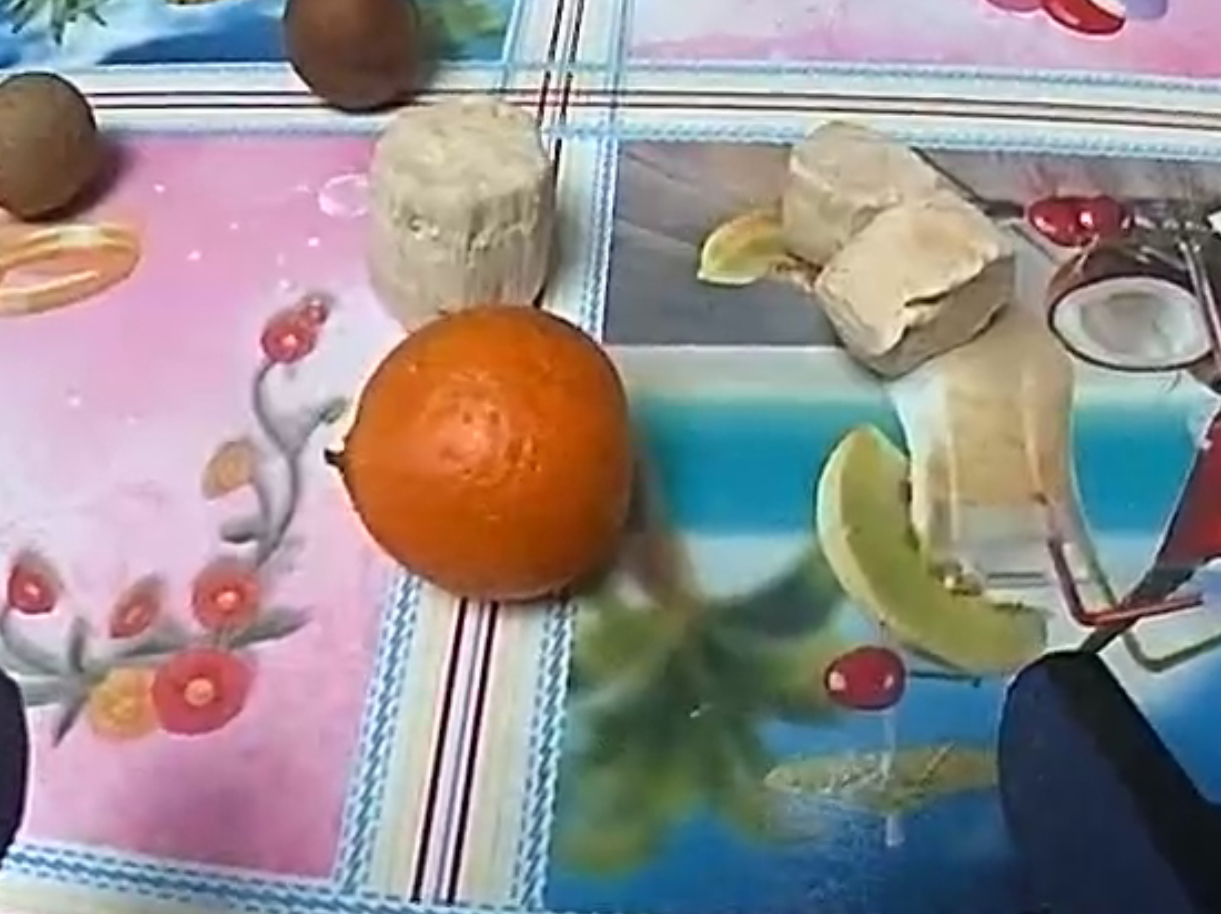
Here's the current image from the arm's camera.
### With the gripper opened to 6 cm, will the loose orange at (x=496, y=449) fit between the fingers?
yes

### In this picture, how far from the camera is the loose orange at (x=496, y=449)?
144 mm

